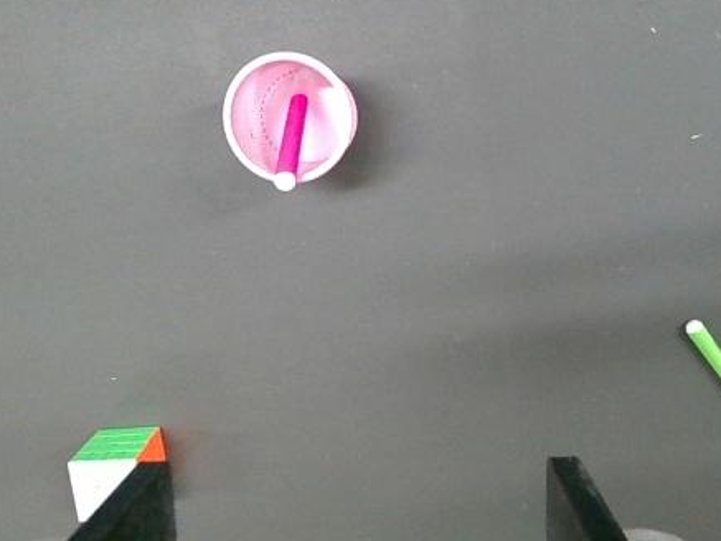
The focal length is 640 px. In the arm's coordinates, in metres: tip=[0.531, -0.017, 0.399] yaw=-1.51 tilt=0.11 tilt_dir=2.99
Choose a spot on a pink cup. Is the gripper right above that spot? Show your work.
Pink cup: pixel (259, 94)
Where the gripper would land: (402, 239)
Error right in the image ≈ -0.109 m
Error up in the image ≈ 0.124 m
Image right, in the arm's axes = (cos(yaw), sin(yaw)) = (cos(-1.51), sin(-1.51)) = (0.061, -0.998)
Image up, in the arm's axes = (-sin(yaw), cos(yaw)) = (0.998, 0.061)
Move = error right × image right + error up × image up = -0.109 × (0.061, -0.998) + 0.124 × (0.998, 0.061) = (0.117, 0.116) m
Goal = tip + move = (0.531, -0.017) + (0.117, 0.116) = (0.648, 0.099) m
Distance to move = √(0.117² + 0.116²) = 0.165 m
Lined up (within 0.02 m)? 0.165 ≥ 0.02, so no
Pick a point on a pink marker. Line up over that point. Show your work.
Pink marker: pixel (286, 178)
Where the gripper would land: (402, 239)
Error right in the image ≈ -0.075 m
Error up in the image ≈ 0.063 m
Image right, in the arm's axes = (cos(yaw), sin(yaw)) = (cos(-1.51), sin(-1.51)) = (0.061, -0.998)
Image up, in the arm's axes = (-sin(yaw), cos(yaw)) = (0.998, 0.061)
Move = error right × image right + error up × image up = -0.075 × (0.061, -0.998) + 0.063 × (0.998, 0.061) = (0.058, 0.079) m
Goal = tip + move = (0.531, -0.017) + (0.058, 0.079) = (0.589, 0.062) m
Distance to move = √(0.058² + 0.079²) = 0.098 m
Lined up to begin with (within 0.02 m)? 0.098 ≥ 0.02, so no
